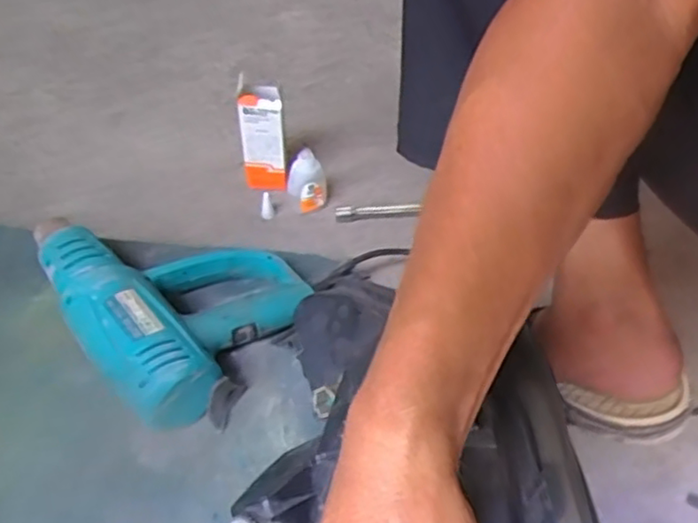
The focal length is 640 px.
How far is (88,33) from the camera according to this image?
36.52 inches

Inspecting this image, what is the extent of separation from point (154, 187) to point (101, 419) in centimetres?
30.6

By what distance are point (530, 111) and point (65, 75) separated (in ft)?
2.572

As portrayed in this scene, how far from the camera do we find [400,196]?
0.767 metres

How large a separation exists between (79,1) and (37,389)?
0.665 meters

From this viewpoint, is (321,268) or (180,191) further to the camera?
(180,191)

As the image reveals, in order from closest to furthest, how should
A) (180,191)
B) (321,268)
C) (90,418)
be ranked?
(90,418) → (321,268) → (180,191)

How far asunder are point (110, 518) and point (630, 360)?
1.383 feet

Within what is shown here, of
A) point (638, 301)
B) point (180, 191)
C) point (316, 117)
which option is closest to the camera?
point (638, 301)

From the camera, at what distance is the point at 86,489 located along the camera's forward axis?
0.515m

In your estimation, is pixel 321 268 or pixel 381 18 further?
pixel 381 18

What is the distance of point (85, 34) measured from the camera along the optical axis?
92.3 centimetres

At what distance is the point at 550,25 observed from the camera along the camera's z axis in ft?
0.829

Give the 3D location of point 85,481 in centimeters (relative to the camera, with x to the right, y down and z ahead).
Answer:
(-20.6, 17.3, 51.9)

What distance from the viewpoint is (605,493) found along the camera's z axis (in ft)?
1.819

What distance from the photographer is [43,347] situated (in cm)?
58.8

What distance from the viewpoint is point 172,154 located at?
80.4 cm

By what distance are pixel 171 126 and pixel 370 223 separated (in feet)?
0.970

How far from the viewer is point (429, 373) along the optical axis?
0.727ft

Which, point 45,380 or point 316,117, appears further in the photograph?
point 316,117

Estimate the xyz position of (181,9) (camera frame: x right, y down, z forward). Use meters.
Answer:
(-0.247, -0.373, 0.970)

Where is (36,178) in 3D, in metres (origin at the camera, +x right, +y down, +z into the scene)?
(-0.358, -0.096, 0.766)

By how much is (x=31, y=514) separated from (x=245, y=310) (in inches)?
8.75
